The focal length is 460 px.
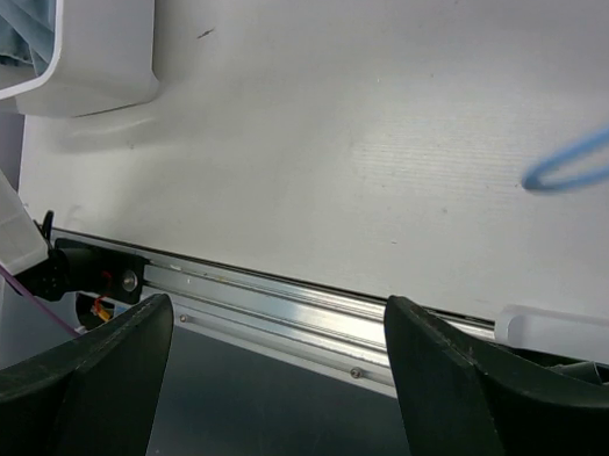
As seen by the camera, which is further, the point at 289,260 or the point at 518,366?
the point at 289,260

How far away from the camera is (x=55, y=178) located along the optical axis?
73.2 cm

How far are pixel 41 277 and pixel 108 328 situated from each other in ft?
1.757

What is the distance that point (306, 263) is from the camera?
1.660 ft

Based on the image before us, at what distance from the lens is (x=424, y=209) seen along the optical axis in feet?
1.470

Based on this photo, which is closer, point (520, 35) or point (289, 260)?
point (520, 35)

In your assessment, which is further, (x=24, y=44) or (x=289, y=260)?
(x=24, y=44)

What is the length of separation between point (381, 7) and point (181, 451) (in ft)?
1.923

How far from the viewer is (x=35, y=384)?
71mm

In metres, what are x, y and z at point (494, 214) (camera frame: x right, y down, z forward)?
(0.169, -0.012, 0.418)

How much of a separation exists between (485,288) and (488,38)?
0.226 meters

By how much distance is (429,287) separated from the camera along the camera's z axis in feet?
1.454

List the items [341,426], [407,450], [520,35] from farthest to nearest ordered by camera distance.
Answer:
[341,426] > [407,450] > [520,35]

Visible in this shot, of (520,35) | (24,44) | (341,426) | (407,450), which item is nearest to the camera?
(520,35)

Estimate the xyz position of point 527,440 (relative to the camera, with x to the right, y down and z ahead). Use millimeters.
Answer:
(30, 28, 62)

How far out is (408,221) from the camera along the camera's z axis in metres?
0.455

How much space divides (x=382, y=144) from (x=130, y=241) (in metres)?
0.385

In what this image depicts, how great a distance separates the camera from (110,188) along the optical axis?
2.179 feet

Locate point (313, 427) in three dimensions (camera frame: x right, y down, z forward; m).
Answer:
(0.009, 0.220, 0.498)

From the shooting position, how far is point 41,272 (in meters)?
0.554

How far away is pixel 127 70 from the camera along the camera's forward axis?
1.831 ft

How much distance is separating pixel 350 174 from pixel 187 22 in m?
0.318

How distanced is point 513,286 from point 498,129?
5.51 inches
